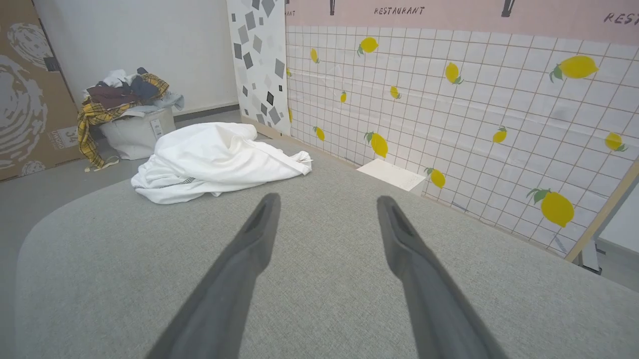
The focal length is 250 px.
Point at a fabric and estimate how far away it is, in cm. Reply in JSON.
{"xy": [112, 272], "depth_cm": 27.7}
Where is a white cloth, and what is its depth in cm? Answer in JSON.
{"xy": [209, 158], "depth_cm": 37.8}
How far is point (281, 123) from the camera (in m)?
1.415
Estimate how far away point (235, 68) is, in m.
1.540
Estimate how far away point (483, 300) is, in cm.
24.8
